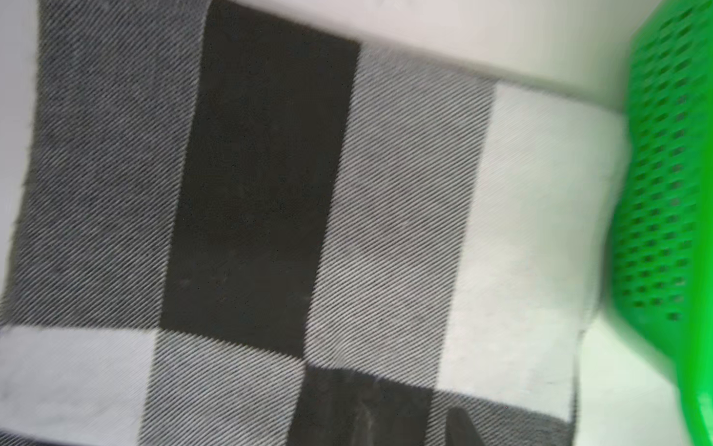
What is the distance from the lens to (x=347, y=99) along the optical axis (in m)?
0.19

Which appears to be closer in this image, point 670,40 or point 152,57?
point 670,40

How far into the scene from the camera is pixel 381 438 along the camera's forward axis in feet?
0.64

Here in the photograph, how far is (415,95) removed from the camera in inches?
7.40

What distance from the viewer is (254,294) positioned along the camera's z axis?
7.55 inches

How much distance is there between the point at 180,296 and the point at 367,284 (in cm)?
10.6

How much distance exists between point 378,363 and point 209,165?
0.475 ft

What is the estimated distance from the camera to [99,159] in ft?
0.62

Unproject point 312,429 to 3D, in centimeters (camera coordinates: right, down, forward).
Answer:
(-2.5, 11.2, 19.4)

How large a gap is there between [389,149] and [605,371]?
0.19 meters

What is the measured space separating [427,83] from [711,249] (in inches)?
5.73

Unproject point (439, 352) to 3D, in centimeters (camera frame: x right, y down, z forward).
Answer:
(5.1, 7.4, 19.7)

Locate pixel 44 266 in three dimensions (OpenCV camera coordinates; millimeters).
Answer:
(-170, 22, 190)

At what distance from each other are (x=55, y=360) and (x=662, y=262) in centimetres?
31.9

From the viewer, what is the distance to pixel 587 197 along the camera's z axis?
0.19 m

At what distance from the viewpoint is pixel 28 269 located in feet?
0.63

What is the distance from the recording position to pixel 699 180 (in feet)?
0.41

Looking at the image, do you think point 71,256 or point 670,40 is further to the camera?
point 71,256

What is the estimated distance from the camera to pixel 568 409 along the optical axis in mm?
202

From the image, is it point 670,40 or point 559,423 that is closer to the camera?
point 670,40

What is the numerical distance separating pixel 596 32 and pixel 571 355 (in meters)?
0.18
